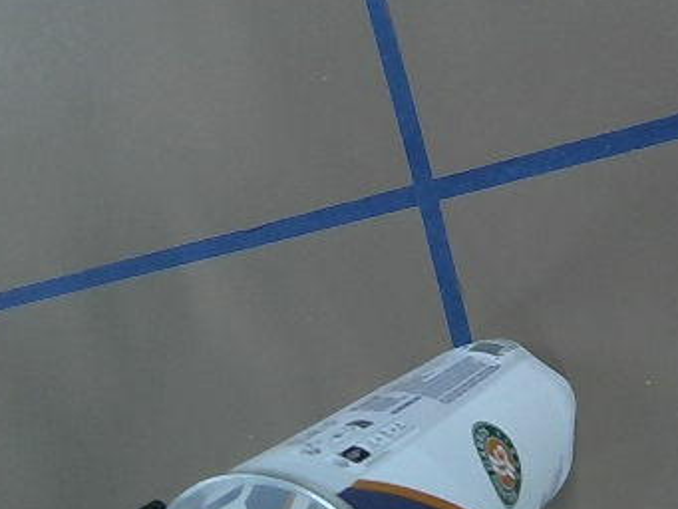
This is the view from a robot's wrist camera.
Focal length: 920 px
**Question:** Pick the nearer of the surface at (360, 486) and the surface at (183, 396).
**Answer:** the surface at (360, 486)

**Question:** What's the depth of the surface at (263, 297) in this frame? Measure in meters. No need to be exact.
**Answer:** roughly 0.47 meters

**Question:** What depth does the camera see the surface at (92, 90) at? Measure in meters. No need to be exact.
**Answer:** roughly 0.50 meters

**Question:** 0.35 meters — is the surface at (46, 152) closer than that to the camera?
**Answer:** no

